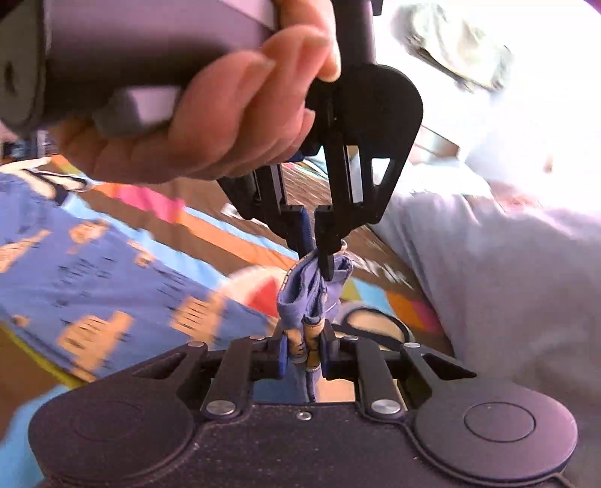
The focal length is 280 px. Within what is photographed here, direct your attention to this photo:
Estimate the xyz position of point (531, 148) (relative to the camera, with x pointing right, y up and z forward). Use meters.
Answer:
(1.149, 0.560, 0.993)

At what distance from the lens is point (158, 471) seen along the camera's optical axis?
0.111ft

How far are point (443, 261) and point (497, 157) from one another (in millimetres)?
1379

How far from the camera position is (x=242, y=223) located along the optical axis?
50.6 cm

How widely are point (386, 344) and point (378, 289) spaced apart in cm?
14.6

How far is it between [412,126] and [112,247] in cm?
32.5

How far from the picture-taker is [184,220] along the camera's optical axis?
42.9cm

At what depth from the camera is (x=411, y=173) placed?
124.3 cm

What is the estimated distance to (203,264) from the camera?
1.139 feet

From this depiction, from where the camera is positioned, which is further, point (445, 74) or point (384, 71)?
point (445, 74)

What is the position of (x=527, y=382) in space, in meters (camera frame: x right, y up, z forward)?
(0.201, -0.111, 0.175)

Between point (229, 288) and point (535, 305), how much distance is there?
1.112 ft

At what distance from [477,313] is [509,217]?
144 millimetres

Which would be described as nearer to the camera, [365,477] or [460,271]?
[365,477]

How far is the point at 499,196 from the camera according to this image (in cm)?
115.1

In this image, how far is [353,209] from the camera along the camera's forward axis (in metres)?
0.145

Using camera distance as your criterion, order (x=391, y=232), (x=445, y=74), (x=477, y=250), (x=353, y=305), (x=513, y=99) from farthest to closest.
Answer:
(x=445, y=74) > (x=513, y=99) > (x=391, y=232) > (x=353, y=305) > (x=477, y=250)

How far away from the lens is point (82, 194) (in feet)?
1.150

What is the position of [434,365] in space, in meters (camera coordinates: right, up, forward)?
(0.041, -0.034, 0.078)

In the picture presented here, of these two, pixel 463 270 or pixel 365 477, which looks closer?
pixel 365 477

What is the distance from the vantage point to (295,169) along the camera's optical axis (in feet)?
4.131

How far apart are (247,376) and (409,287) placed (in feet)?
1.702

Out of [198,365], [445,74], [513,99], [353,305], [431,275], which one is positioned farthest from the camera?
[445,74]
